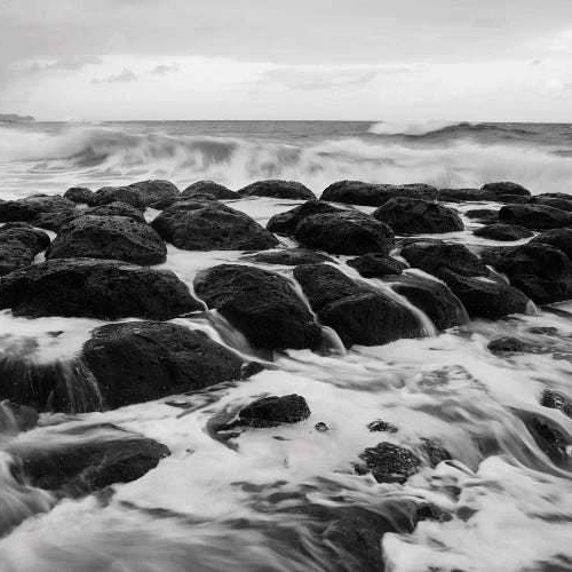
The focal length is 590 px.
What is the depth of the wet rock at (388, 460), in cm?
328.5
